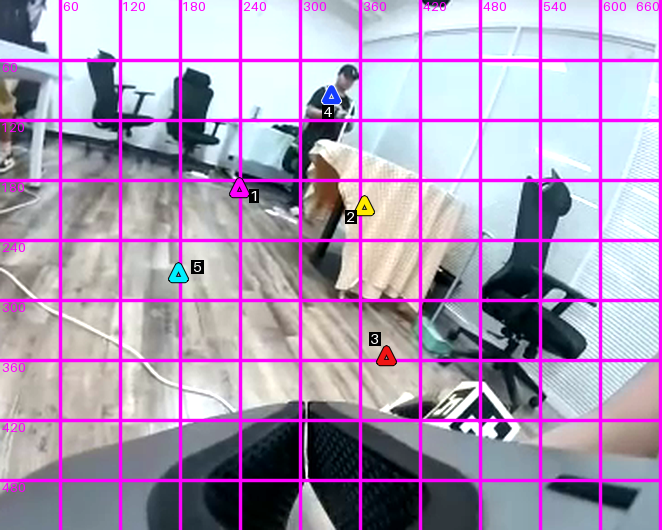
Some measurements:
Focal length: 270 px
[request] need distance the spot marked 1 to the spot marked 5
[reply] The spot marked 1 and the spot marked 5 are 7.6 feet apart.
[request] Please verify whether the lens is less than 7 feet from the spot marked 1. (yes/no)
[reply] No.
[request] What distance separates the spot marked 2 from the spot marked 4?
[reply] Straight-line distance, the spot marked 2 to the spot marked 4: 6.1 feet.
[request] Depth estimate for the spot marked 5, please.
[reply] Along the camera's viewing axis, the spot marked 5 is 3.5 feet out.
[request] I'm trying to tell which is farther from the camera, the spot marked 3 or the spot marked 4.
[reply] Between the spot marked 3 and the spot marked 4, the object deeper in the scene is the spot marked 4.
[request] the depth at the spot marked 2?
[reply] The spot marked 2 appears at a camera distance of 4.4 feet.
